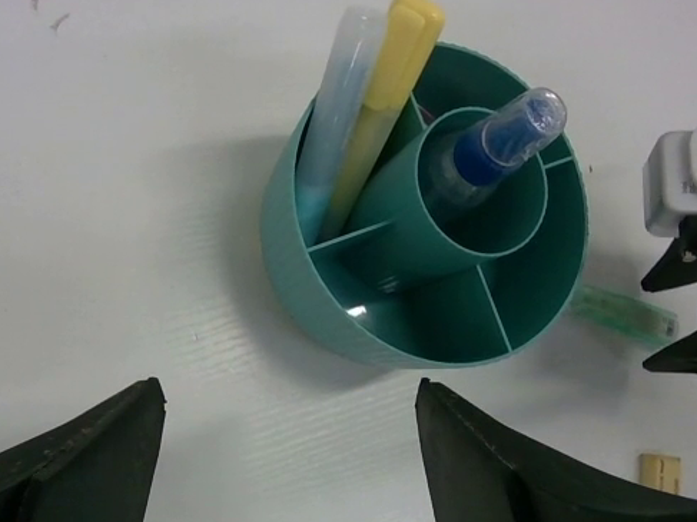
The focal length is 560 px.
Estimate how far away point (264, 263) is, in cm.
31.8
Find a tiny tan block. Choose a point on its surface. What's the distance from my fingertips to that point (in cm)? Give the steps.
Where the fingertips would meet: at (287, 393), depth: about 14.9 cm
Tiny tan block: at (659, 469), depth: about 37.2 cm
Forward = object depth - fingertip depth = 37.2 - 14.9 = 22.3 cm
Right of the fingertips: about 23.8 cm
Down from the fingertips: about 7.9 cm
Straight-line distance = sqrt(forward^2 + right^2 + down^2) = sqrt(22.3^2 + 23.8^2 + 7.9^2) = 33.6 cm
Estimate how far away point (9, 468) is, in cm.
8.7
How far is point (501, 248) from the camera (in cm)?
23.5
